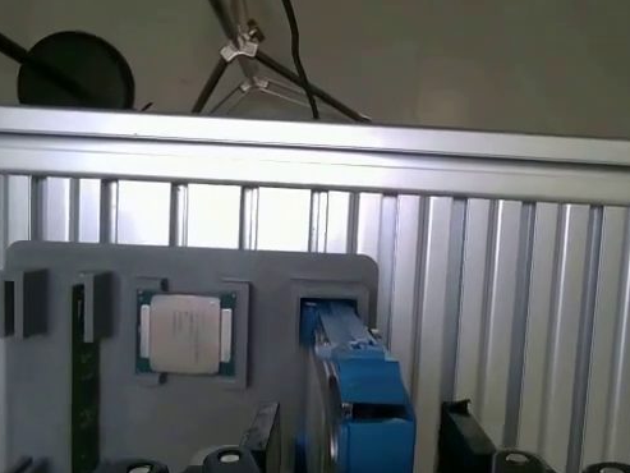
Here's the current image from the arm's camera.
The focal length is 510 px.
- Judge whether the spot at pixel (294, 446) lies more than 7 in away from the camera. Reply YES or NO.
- YES.
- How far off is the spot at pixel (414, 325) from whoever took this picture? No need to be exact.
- 0.29 m.
